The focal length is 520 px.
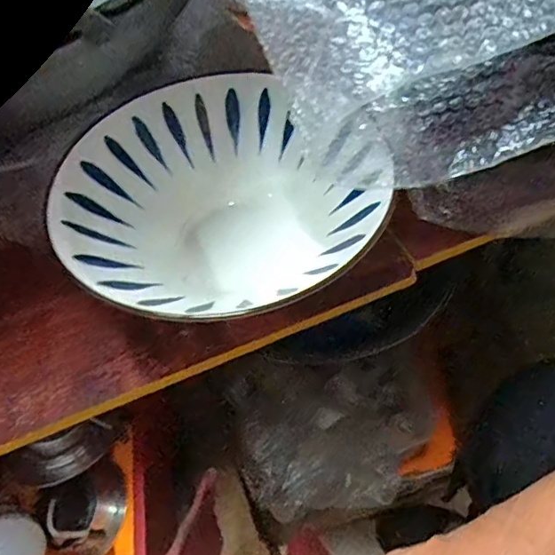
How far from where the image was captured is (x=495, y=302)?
63.2cm

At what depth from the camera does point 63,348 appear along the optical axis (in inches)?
12.44

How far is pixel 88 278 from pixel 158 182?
4.39 inches

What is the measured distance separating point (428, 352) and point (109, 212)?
0.477 metres

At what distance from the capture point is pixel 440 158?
249 millimetres

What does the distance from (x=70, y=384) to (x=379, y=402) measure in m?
0.463

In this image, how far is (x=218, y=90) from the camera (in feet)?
1.156

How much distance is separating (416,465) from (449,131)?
0.522m

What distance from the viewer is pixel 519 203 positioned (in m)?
0.328

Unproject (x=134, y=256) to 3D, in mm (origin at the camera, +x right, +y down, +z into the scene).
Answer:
(-86, -13, 313)

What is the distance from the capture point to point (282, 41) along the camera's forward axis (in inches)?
8.96

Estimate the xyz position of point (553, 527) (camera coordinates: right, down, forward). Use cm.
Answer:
(12.5, 11.3, 23.4)

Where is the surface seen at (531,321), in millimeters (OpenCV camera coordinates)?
(306, 52, 626)

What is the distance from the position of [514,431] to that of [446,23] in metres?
0.580

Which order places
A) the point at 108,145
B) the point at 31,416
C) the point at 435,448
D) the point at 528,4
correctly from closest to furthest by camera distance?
the point at 528,4, the point at 31,416, the point at 108,145, the point at 435,448

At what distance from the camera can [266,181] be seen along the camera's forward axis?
35.5 centimetres

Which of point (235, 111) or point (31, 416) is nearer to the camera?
point (31, 416)

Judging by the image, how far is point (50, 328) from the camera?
32.3 cm

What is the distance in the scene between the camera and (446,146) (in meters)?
0.248

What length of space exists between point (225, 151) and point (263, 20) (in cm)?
13.2

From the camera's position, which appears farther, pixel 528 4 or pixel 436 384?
pixel 436 384

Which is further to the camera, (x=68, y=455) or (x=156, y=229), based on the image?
(x=68, y=455)

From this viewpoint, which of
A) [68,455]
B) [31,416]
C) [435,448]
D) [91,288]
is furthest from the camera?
[435,448]
